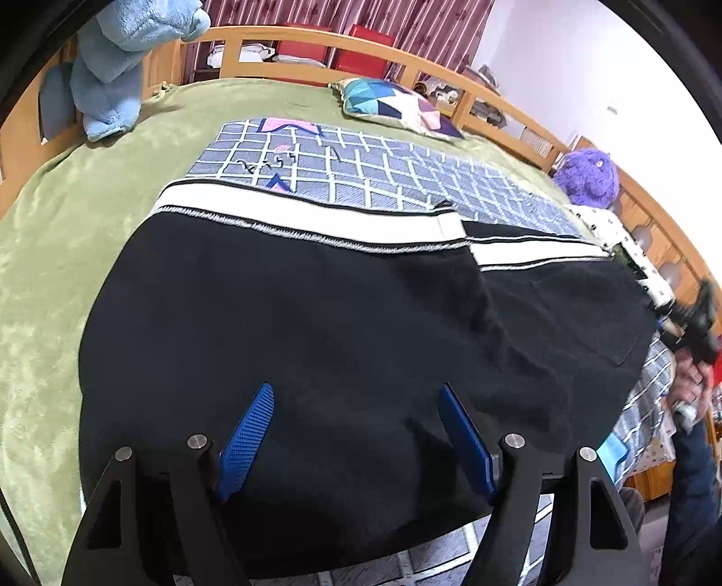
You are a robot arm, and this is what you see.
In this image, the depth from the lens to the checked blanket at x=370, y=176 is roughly 0.33 meters.
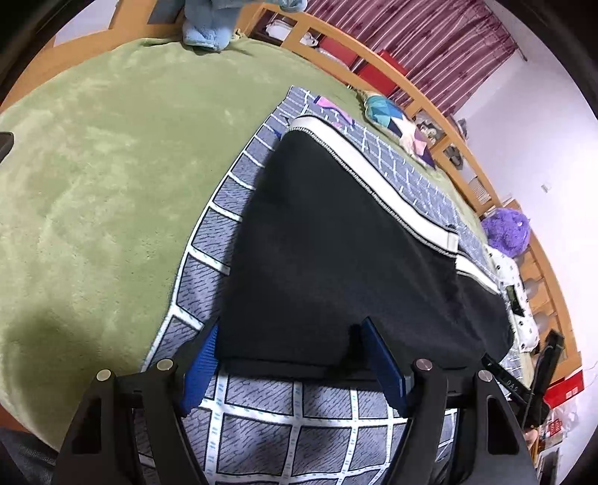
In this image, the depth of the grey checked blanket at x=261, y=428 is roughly 0.09 meters.
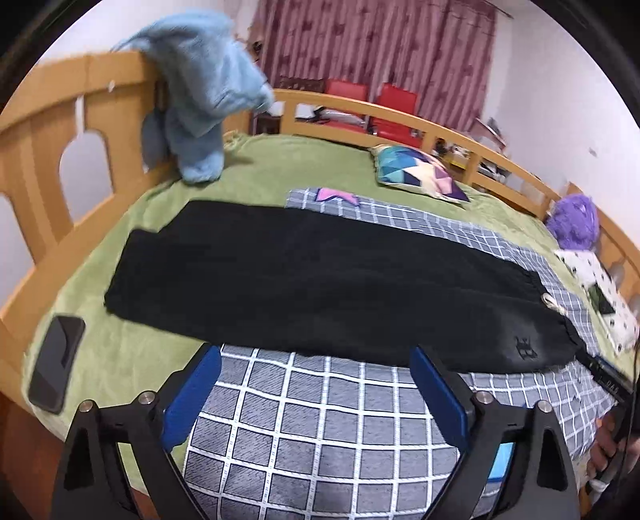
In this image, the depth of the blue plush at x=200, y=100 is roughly 0.40 meters.
